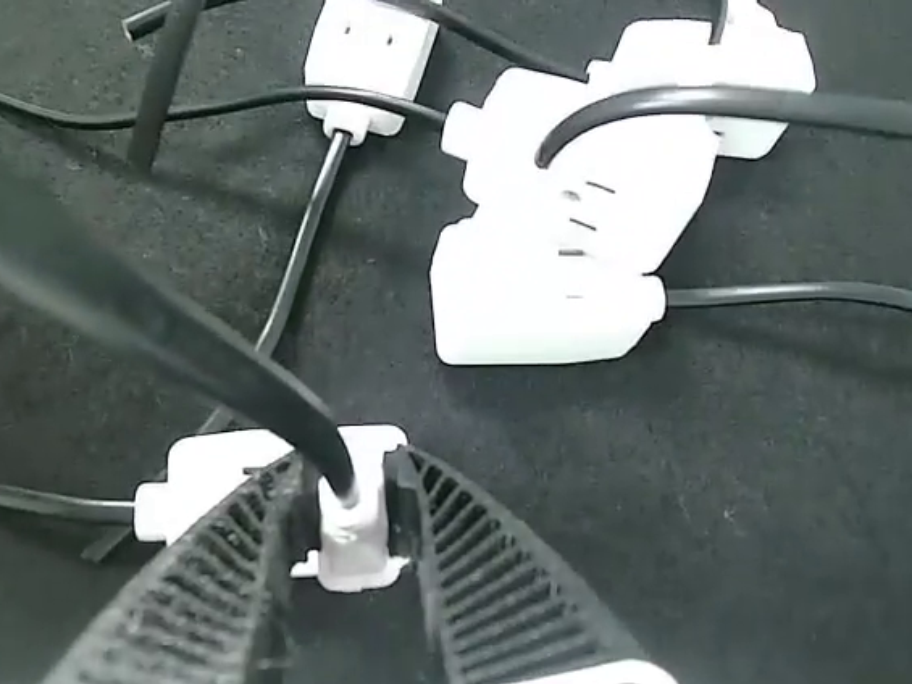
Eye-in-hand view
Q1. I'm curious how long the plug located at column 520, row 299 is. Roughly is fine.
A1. 2 in.

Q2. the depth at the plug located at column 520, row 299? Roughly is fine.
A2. 7 in.

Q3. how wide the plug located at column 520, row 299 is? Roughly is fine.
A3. 1 in.

